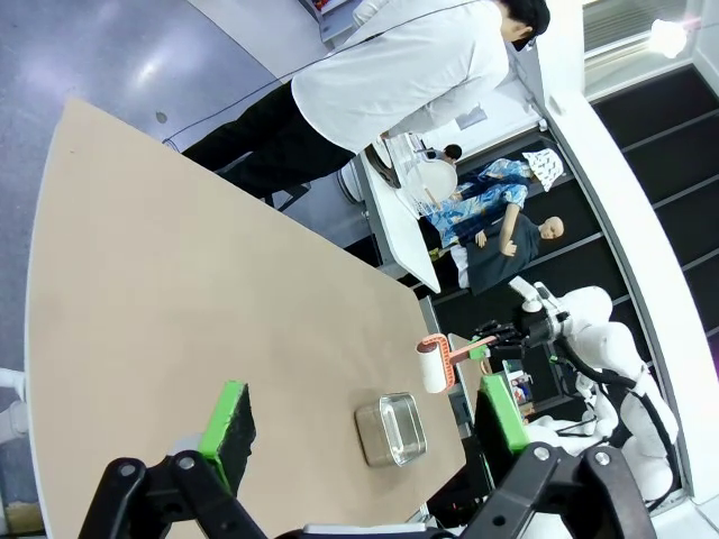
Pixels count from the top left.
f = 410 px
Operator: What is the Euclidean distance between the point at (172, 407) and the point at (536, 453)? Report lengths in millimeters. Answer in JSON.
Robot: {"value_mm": 359}
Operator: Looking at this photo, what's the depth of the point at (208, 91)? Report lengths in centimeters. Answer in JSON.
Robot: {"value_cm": 224.2}
